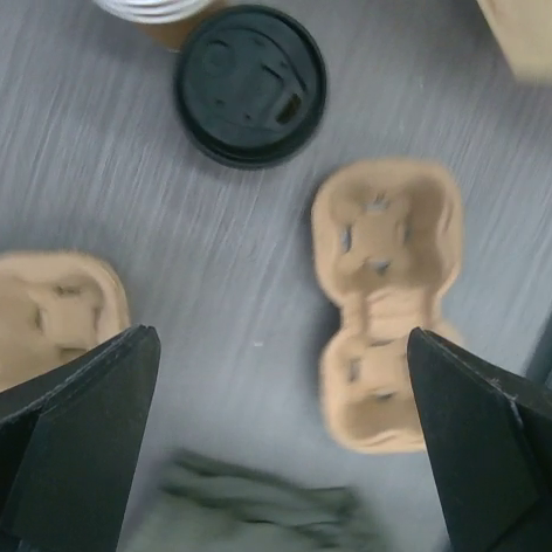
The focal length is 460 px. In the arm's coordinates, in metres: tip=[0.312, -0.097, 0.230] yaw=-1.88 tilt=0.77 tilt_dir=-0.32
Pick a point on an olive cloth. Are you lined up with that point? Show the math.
Olive cloth: pixel (218, 511)
Going straight down, the gripper lands at: (285, 277)
Offset right in the picture ≈ -0.053 m
Offset up in the picture ≈ -0.183 m
Picture right, in the arm's axes = (cos(yaw), sin(yaw)) = (cos(-1.88), sin(-1.88)) = (-0.304, -0.953)
Picture up, in the arm's axes = (-sin(yaw), cos(yaw)) = (0.953, -0.304)
Move = offset right * picture right + offset up * picture up = -0.053 * (-0.304, -0.953) + (-0.183) * (0.953, -0.304) = (-0.158, 0.106) m
Target = tip + move = (0.312, -0.097) + (-0.158, 0.106) = (0.154, 0.009) m
Distance to move = sqrt((-0.158)^2 + 0.106^2) = 0.190 m
Lined up (within 0.02 m)? 0.190 >= 0.02, so no
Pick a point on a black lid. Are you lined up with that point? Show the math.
Black lid: pixel (252, 73)
Going straight down, the gripper lands at: (285, 277)
Offset right in the picture ≈ -0.016 m
Offset up in the picture ≈ 0.120 m
Picture right, in the arm's axes = (cos(yaw), sin(yaw)) = (cos(-1.88), sin(-1.88)) = (-0.304, -0.953)
Picture up, in the arm's axes = (-sin(yaw), cos(yaw)) = (0.953, -0.304)
Move = offset right * picture right + offset up * picture up = -0.016 * (-0.304, -0.953) + 0.120 * (0.953, -0.304) = (0.119, -0.021) m
Target = tip + move = (0.312, -0.097) + (0.119, -0.021) = (0.431, -0.118) m
Distance to move = sqrt(0.119^2 + (-0.021)^2) = 0.121 m
Lined up (within 0.02 m)? 0.121 >= 0.02, so no
